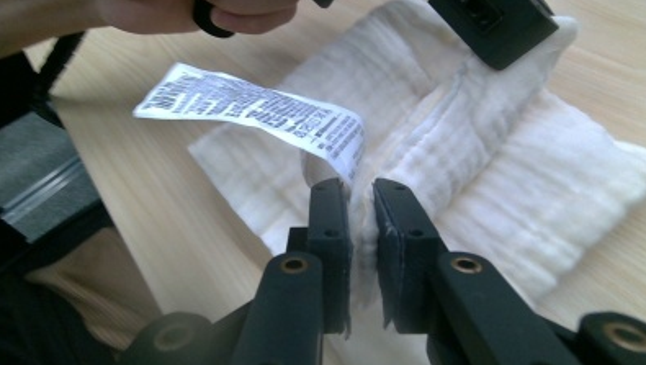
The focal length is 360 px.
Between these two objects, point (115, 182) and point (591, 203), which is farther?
point (115, 182)

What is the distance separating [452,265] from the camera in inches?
2.61

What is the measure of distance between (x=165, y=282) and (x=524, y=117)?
16.3 cm

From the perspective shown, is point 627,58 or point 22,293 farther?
point 22,293

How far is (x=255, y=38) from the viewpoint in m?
0.234

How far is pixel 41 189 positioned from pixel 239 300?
1.396 metres

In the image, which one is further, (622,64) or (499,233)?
(622,64)

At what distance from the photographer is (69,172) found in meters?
1.213

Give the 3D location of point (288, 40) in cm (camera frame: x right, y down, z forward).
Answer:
(-2.2, -9.0, 22.6)

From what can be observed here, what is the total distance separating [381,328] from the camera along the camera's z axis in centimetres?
12.4

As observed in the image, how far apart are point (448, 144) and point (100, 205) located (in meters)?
0.403

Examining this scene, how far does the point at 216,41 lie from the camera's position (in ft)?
0.794

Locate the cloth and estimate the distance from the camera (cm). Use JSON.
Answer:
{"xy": [512, 179], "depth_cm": 12.3}

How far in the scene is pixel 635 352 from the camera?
47 millimetres

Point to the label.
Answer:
[259,108]

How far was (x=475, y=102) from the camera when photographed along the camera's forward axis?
0.421 ft

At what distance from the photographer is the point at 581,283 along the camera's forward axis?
120mm

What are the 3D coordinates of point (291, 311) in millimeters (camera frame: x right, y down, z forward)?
(-5, 20, 55)

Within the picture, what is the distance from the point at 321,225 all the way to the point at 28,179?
1.545m
